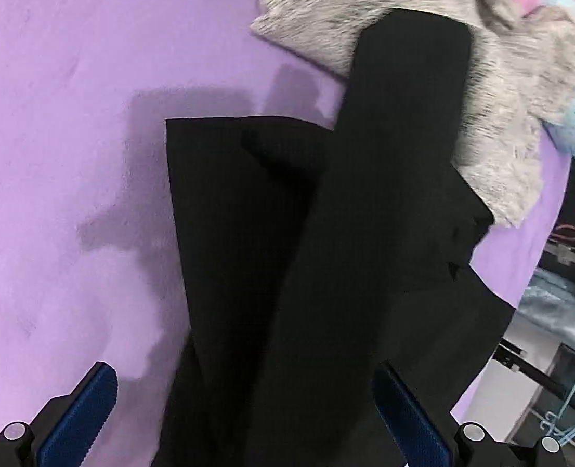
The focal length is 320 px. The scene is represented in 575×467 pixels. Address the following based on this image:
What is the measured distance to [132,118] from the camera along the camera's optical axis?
19.6cm

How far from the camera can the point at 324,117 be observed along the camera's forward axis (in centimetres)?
27.0

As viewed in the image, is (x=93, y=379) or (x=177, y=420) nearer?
(x=93, y=379)

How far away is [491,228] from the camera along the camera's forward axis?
1.388ft

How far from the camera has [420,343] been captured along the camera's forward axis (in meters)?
0.362

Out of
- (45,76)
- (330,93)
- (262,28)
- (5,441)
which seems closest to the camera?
(5,441)

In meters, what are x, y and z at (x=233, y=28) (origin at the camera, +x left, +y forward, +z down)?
(0.036, 0.215, -0.164)

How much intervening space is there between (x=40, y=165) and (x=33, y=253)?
6.5 cm

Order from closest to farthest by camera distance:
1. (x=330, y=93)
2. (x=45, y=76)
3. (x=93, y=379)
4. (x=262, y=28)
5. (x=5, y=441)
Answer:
(x=5, y=441) → (x=93, y=379) → (x=45, y=76) → (x=262, y=28) → (x=330, y=93)

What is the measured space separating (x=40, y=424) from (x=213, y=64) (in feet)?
0.792

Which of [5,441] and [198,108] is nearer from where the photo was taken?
[5,441]

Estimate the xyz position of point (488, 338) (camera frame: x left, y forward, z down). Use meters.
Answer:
(-0.323, 0.411, 0.148)

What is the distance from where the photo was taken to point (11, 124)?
0.152 meters

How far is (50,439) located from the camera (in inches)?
1.99

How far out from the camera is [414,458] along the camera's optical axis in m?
0.073

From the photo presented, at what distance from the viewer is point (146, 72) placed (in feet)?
0.633

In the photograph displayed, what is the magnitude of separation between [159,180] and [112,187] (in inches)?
1.35

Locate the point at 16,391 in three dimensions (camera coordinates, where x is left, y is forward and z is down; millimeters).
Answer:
(234, 178, 132)

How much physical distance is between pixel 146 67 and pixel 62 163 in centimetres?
9.1

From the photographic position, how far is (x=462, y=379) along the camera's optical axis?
40.3 cm

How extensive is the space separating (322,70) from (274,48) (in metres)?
0.049

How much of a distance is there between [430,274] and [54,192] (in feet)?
1.204

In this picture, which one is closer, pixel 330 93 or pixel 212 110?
pixel 212 110
